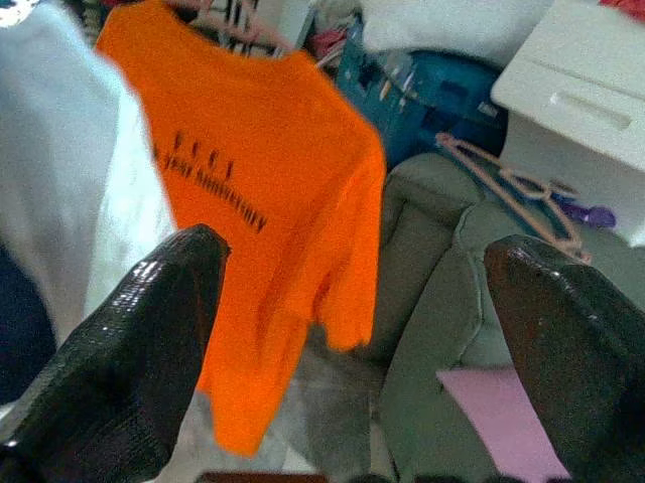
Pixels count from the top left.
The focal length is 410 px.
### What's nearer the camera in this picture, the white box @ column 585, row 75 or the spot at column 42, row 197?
The spot at column 42, row 197 is nearer the lens.

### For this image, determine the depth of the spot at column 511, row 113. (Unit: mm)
I'd say 804 mm.

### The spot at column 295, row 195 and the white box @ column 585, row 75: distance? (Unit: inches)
Somewhere around 21.8 in.

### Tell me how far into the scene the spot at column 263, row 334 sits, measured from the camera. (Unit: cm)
Its depth is about 54.1 cm.

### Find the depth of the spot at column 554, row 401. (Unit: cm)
It's 7.6 cm away.

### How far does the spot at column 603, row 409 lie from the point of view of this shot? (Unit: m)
I'd say 0.065 m.

